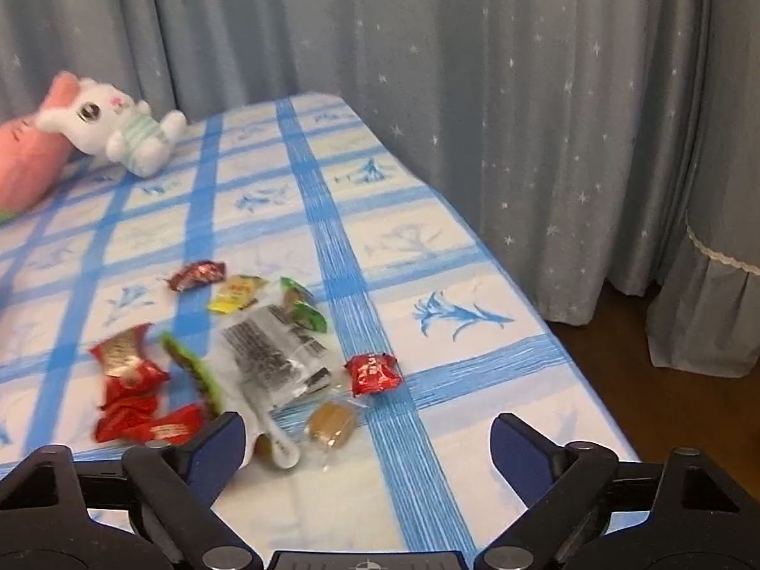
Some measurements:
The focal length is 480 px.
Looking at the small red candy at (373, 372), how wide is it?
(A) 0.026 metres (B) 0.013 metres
A
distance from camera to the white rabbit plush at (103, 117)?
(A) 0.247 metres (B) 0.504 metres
B
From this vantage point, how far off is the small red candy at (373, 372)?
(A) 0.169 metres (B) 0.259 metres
B
